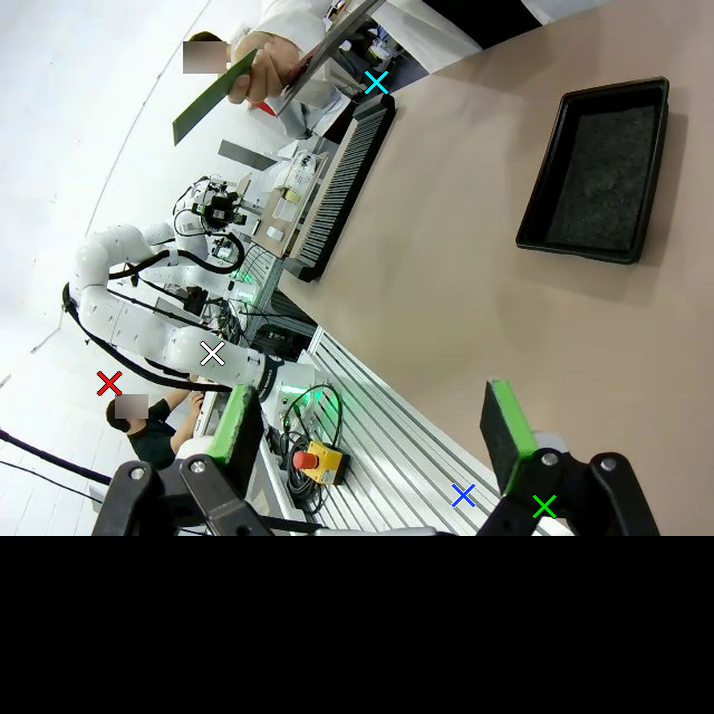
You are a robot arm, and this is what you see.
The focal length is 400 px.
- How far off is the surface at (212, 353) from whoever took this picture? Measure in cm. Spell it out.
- ninety-two centimetres
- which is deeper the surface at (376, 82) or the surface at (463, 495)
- the surface at (376, 82)
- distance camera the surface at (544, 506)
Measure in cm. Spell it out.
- eight centimetres
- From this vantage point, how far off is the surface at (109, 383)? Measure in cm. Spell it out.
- four hundred sixteen centimetres
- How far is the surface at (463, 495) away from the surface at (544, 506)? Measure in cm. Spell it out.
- fifty-two centimetres
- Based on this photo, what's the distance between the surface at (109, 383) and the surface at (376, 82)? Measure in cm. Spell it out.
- four hundred seventy centimetres
